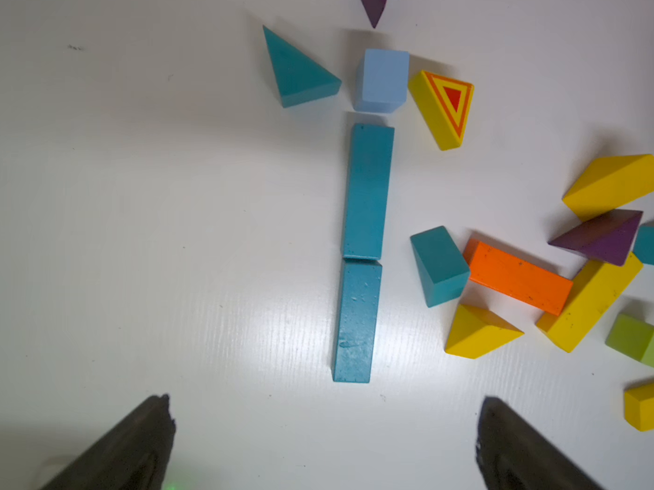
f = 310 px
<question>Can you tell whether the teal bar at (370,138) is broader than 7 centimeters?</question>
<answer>No</answer>
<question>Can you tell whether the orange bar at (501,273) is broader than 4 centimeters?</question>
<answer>No</answer>
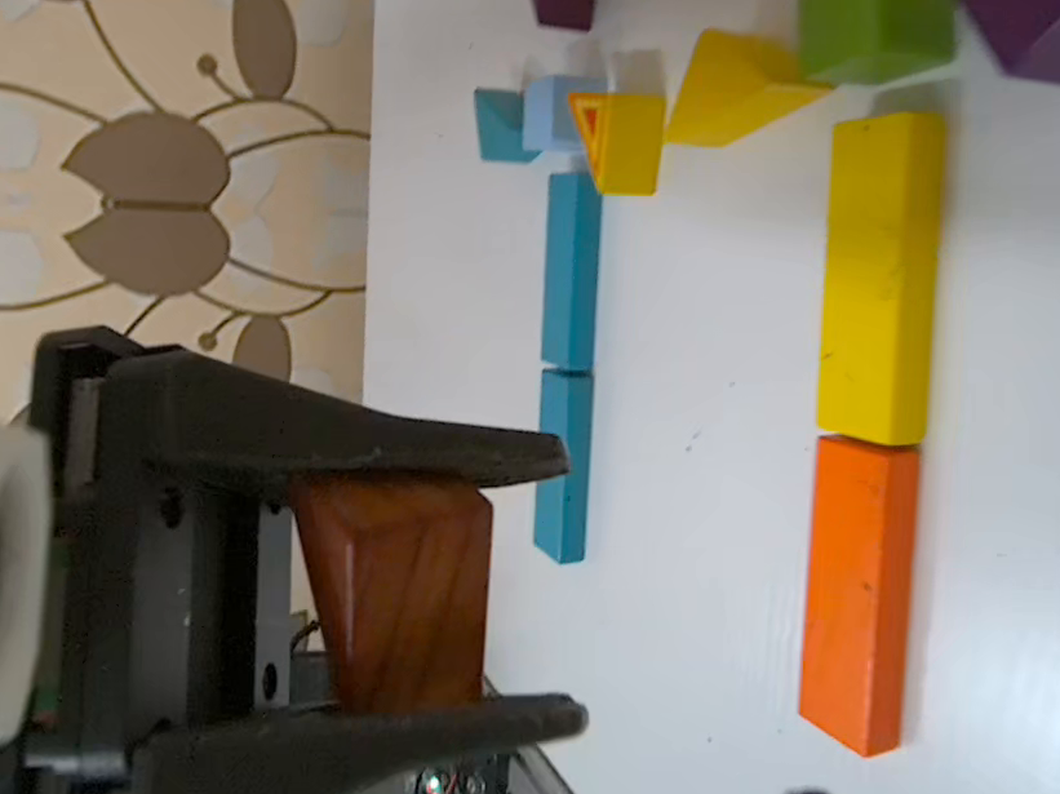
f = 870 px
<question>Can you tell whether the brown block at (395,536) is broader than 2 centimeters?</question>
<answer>Yes</answer>
